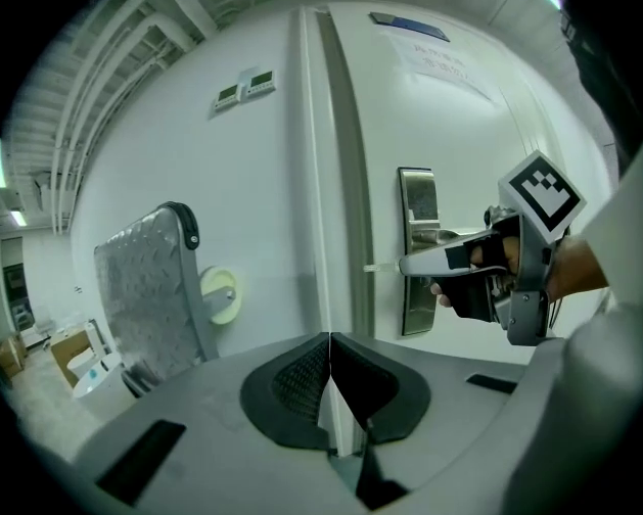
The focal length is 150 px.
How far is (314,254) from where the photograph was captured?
0.293 meters

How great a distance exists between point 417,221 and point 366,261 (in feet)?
0.391

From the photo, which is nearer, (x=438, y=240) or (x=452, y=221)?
(x=438, y=240)

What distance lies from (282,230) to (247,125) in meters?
0.288

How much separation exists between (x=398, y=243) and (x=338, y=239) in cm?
11.0

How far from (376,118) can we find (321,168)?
0.511 feet

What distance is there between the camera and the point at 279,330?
1.130 ft

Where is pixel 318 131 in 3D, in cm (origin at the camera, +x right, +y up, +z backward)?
(-0.8, 25.6, -26.2)

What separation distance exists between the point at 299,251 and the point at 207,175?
0.319 metres

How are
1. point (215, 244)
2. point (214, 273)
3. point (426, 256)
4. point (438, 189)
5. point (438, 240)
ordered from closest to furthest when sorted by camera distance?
point (426, 256), point (438, 240), point (438, 189), point (214, 273), point (215, 244)

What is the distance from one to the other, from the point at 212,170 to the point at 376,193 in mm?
395

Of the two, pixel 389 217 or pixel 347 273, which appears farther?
pixel 347 273

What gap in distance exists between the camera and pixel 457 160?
0.741 feet

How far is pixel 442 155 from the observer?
229 millimetres

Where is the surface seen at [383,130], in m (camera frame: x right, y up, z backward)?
(0.119, 0.247, -0.236)

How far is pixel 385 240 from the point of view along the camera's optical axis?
0.863 feet

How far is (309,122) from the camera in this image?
0.846 feet

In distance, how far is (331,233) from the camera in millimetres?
287

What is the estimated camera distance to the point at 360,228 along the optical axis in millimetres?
277

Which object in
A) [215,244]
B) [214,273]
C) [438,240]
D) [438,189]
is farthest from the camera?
[215,244]

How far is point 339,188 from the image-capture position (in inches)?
10.80

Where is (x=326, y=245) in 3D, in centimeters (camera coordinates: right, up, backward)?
(1.0, 2.2, -29.1)

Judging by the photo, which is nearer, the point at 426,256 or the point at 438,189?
the point at 426,256
